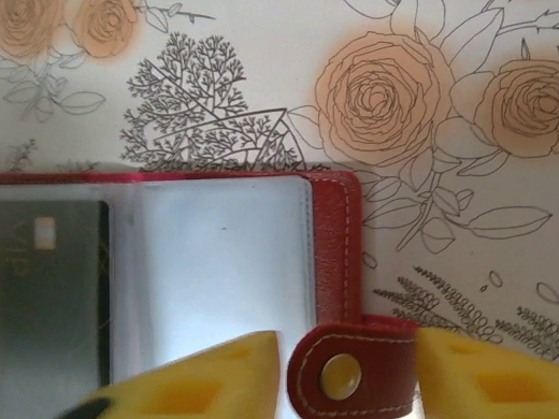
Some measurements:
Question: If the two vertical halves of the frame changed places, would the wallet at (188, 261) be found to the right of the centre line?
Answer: yes

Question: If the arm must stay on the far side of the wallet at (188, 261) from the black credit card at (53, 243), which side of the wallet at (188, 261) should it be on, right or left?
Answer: right

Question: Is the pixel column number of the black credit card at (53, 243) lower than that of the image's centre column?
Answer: yes

